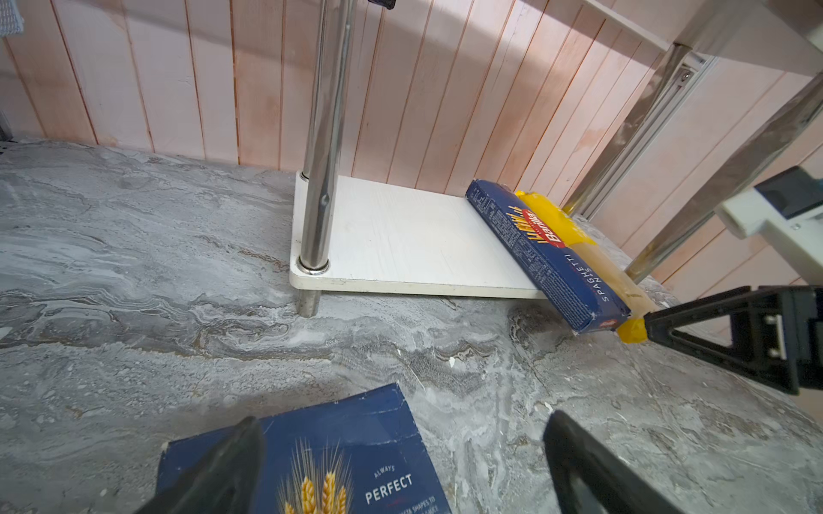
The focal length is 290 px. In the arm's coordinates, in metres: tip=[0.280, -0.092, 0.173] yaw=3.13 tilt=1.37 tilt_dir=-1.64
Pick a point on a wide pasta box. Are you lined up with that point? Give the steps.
Wide pasta box: at (578, 293)
Spot straight below the gripper: below the image
Error right in the image: about 0.217 m
Error up in the image: about 0.183 m
Image right, in the arm's axes = (cos(yaw), sin(yaw)) = (cos(3.13), sin(3.13)) = (-1.000, 0.012)
Image up, in the arm's axes = (-sin(yaw), cos(yaw)) = (-0.012, -1.000)
Move = error right * image right + error up * image up = 0.217 * (-1.000, 0.012) + 0.183 * (-0.012, -1.000) = (-0.219, -0.180) m
Goal = tip + move = (0.280, -0.092) + (-0.219, -0.180) = (0.061, -0.272) m
Length of the move = sqrt((-0.219)^2 + (-0.180)^2) = 0.283 m
Lined up (within 0.02 m)? 0.283 >= 0.02, so no
